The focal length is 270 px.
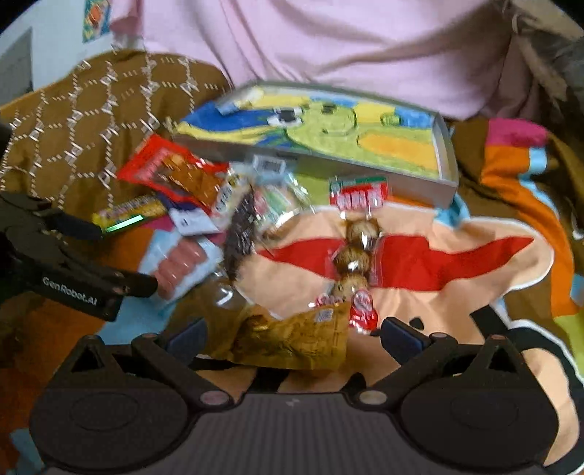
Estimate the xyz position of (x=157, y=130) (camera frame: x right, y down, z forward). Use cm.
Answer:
(-20.5, -18.4, 33.8)

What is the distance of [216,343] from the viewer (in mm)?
213

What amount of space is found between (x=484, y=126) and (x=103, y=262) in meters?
0.51

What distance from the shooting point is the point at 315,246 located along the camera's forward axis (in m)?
0.26

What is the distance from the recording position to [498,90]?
335 mm

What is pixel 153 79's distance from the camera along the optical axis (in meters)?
0.33

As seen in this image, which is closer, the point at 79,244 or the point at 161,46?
the point at 79,244

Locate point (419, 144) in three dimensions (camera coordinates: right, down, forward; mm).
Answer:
(187, -163, 352)

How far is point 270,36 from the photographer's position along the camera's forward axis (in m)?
0.39

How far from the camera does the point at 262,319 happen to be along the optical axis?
221mm

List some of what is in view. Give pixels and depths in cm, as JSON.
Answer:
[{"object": "crumpled gold snack pouch", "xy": [295, 339], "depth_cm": 18.9}]

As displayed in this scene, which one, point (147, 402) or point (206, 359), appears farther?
point (206, 359)

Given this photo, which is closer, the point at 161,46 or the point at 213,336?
the point at 213,336

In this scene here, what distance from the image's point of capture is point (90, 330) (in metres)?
0.20

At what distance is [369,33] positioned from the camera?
0.34 meters

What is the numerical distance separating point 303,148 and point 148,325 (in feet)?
0.91

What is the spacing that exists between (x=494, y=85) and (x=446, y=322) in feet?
1.59

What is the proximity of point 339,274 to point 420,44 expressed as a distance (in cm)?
44.2
